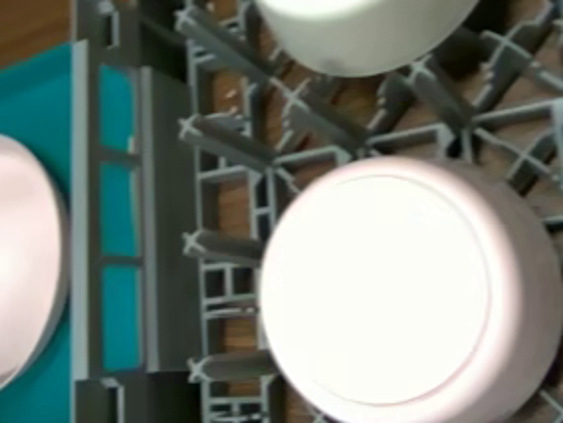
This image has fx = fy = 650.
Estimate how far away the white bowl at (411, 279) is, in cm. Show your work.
Actual size ~ 10.8 cm
Opposite edges: (263, 283), (562, 317)
Size in pixels = sqrt((562 - 263)**2 + (317 - 283)**2) = 301 px
Depth = focal length * actual size / size in pixels = 650 * 10.8 / 301 = 23.3 cm
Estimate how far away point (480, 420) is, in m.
0.221
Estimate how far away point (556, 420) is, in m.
0.249
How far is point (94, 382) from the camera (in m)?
0.280
